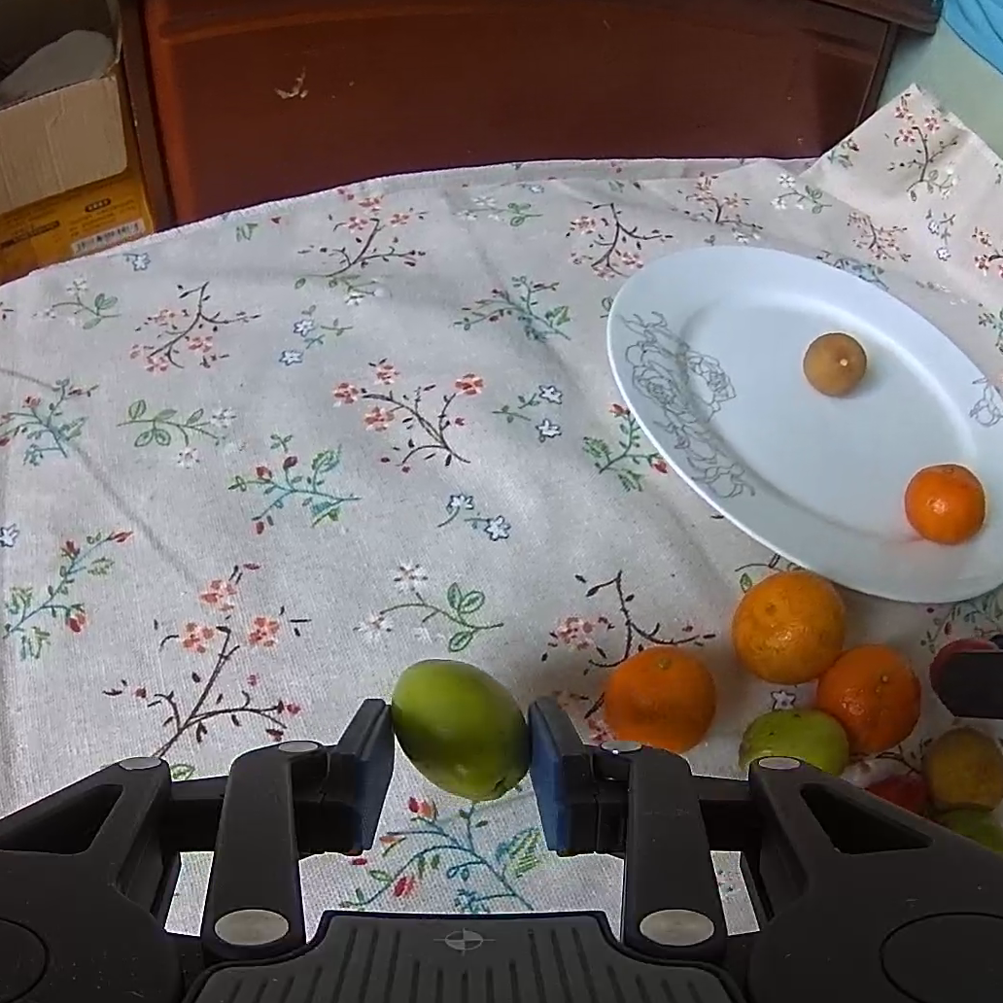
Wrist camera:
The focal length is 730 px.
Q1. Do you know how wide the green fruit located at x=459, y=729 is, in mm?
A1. 33 millimeters

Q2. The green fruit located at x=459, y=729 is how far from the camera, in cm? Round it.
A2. 14 centimeters

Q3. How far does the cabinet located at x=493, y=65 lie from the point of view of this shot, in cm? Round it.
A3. 30 centimeters

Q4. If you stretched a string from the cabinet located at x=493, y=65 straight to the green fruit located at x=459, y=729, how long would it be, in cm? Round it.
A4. 32 centimeters

